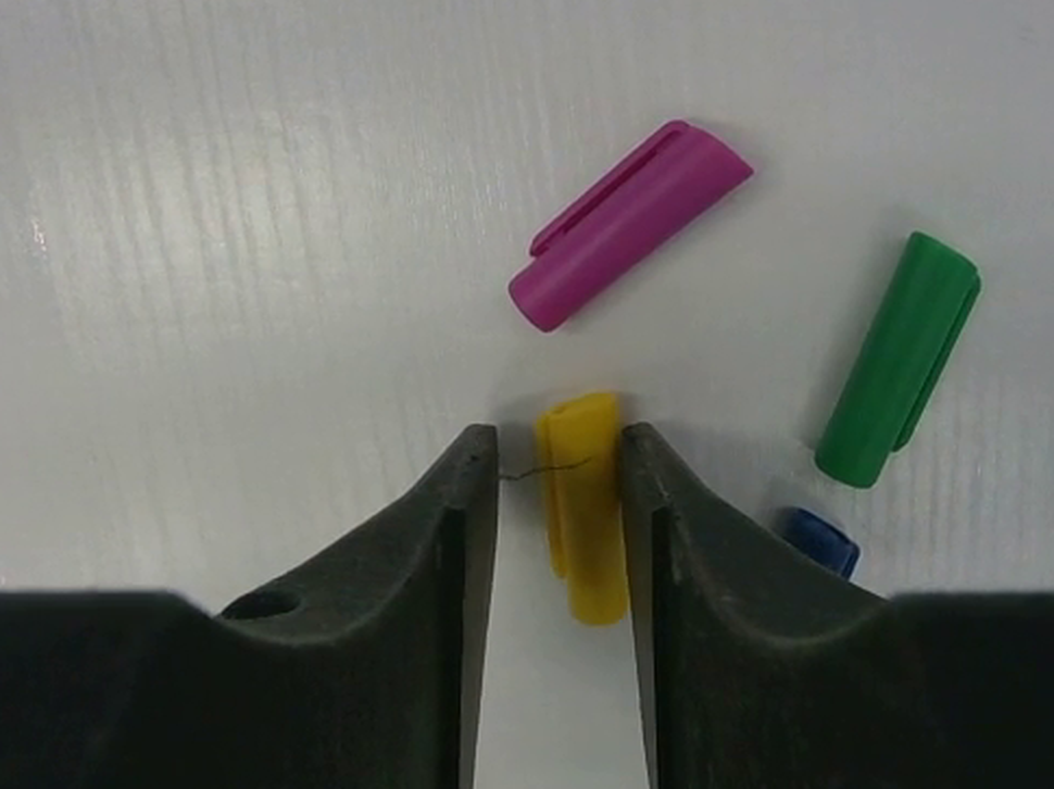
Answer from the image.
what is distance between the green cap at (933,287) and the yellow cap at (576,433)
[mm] 61 mm
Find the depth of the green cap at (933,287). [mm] 130 mm
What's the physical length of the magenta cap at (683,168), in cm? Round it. 4 cm
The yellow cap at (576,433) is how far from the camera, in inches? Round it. 6 in
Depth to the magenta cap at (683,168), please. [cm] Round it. 13 cm
